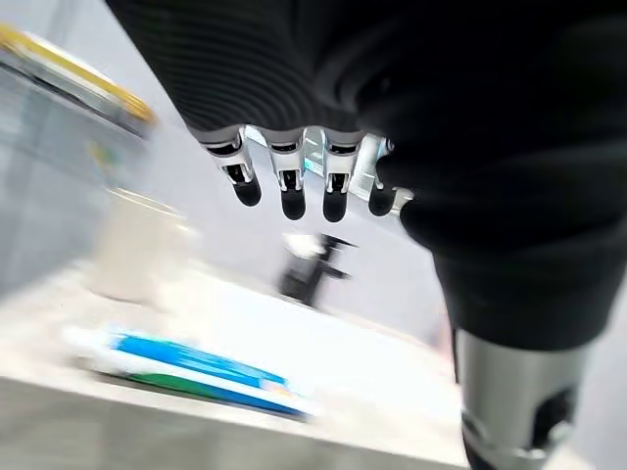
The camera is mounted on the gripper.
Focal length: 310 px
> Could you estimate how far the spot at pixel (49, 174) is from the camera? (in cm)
around 57.8 centimetres
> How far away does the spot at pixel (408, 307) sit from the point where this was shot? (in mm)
around 873 millimetres
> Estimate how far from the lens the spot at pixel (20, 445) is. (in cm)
around 25.2 centimetres
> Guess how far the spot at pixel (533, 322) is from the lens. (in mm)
around 60 millimetres
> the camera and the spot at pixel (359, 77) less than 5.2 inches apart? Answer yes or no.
yes
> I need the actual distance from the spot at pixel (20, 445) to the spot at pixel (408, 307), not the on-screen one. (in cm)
around 79.9 centimetres
